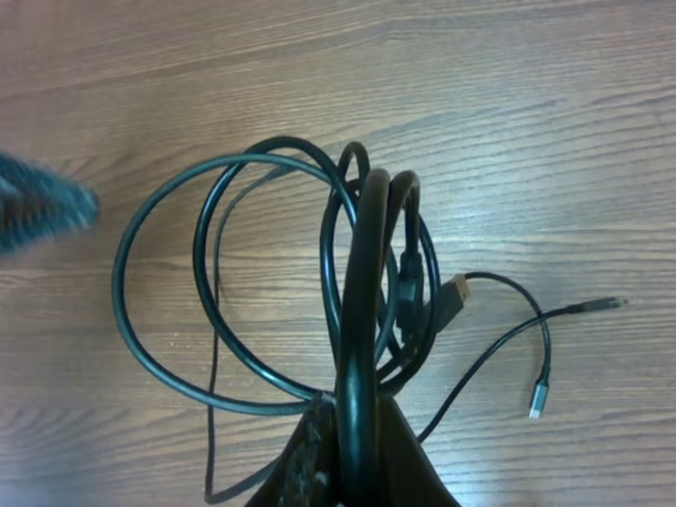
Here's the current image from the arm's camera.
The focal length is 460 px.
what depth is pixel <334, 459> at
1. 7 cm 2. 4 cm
1
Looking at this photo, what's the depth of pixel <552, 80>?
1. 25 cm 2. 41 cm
2
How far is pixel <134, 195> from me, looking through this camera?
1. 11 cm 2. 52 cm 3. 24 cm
2
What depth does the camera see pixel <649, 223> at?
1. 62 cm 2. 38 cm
2
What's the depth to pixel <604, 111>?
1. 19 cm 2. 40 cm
2
